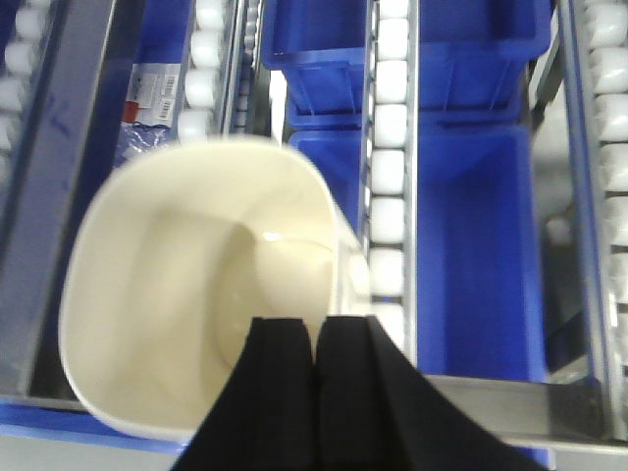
[request] From the camera's point of view, is point (566, 18) or point (459, 151) farther away?
[reply] point (459, 151)
[request] If you stretched a string from point (585, 127) straight to point (146, 195), how long would it be (inches)?
[reply] 11.2 in
[request] Depth check: is point (585, 127) in front of point (146, 195) from the camera's point of view? Reply YES or NO.
[reply] NO
[request] Order point (263, 286) and point (198, 97) by distance to the camera: which is closest?
[reply] point (263, 286)
[request] Depth reading at point (567, 27) (inches)?
[reply] 14.1 in
[request] If you measured straight from point (567, 27) to point (263, 286) with a ruler, what would you get (inches)?
[reply] 11.2 in
